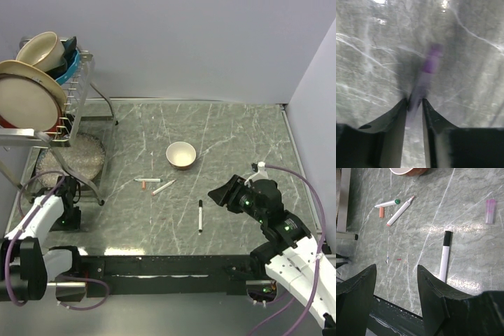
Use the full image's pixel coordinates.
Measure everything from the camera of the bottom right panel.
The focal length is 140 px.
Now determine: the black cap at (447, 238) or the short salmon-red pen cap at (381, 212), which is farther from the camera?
the short salmon-red pen cap

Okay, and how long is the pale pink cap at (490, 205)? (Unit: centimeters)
4.2 cm

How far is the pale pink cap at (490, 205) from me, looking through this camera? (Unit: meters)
0.229 m

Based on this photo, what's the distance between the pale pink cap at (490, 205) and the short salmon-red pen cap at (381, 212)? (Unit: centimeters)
28.4 cm

